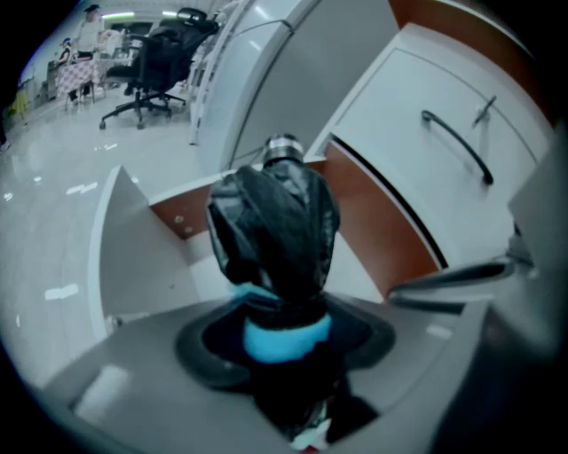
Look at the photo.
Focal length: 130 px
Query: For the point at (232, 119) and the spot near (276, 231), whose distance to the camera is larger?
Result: The point at (232, 119).
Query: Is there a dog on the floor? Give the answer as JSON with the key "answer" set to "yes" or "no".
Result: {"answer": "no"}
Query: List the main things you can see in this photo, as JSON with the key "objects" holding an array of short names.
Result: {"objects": ["black office chair", "open drawer", "white cabinet front with a dark handle", "black shiny wrinkled item", "shiny light floor", "person in the background", "checked cloth"]}
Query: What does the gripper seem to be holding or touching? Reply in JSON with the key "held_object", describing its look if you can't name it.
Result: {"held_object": "a black, shiny, wrinkled item with a silver and black top"}
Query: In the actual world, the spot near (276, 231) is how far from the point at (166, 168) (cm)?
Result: Approximately 83.6 centimeters.
